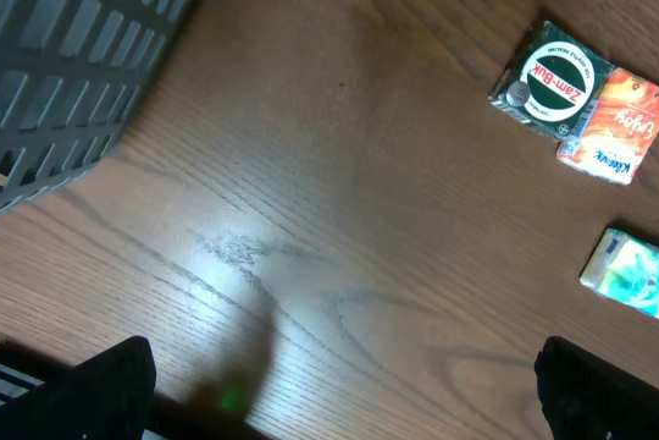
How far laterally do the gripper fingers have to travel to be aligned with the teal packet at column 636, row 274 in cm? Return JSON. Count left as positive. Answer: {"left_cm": -23.8}
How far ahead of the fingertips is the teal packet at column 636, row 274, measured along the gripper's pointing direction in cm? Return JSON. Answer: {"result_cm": 19.6}
